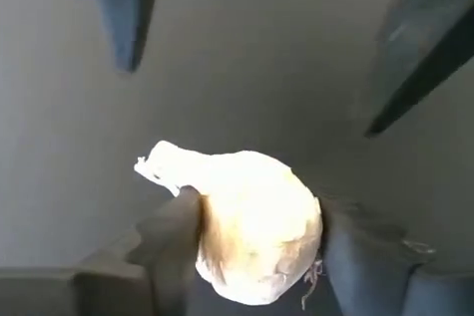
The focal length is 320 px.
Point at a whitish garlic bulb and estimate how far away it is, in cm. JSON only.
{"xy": [262, 216], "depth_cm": 8.0}
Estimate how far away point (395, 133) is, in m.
0.125
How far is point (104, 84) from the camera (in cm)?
13.7
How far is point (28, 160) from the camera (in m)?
0.131
